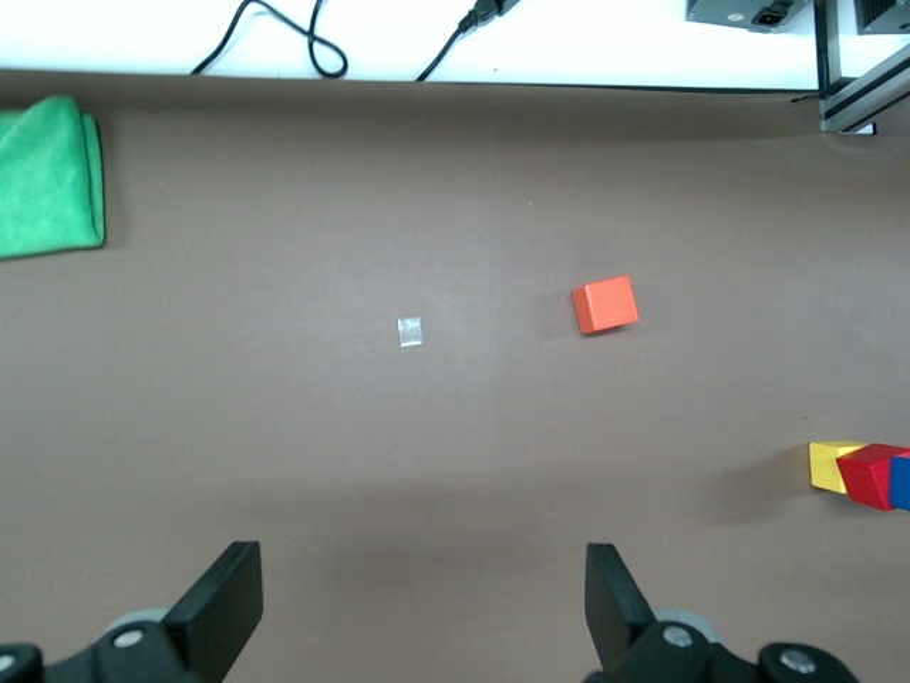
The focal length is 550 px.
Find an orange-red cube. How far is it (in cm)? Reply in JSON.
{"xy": [605, 305], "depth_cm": 57.3}
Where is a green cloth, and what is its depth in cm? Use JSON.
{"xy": [51, 181], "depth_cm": 56.6}
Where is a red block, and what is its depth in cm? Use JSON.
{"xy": [863, 468], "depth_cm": 55.1}
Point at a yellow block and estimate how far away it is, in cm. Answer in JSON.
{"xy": [822, 451], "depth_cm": 61.6}
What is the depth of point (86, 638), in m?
0.560
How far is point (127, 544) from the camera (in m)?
0.568
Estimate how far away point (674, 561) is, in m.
0.612
